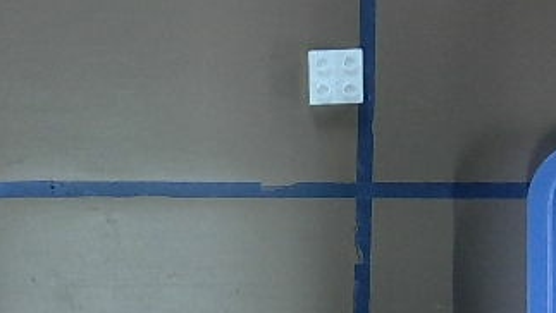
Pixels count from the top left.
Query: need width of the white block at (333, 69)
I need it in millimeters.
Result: That'd be about 31 millimeters.
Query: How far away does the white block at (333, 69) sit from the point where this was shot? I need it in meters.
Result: Looks like 0.469 meters.
